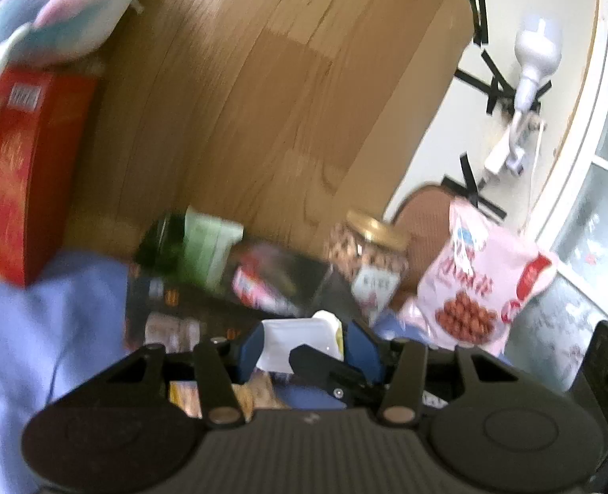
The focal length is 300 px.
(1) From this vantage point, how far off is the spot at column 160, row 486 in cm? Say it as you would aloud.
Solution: Three centimetres.
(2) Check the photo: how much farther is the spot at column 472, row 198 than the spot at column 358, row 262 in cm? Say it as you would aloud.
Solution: Twelve centimetres.
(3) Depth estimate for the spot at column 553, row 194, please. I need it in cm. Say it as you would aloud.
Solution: Fifty centimetres.
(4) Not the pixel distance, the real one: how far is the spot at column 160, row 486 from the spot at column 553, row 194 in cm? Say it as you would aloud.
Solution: Seventy-nine centimetres.
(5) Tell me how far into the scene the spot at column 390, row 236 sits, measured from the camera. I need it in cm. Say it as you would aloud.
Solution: Thirty-four centimetres.
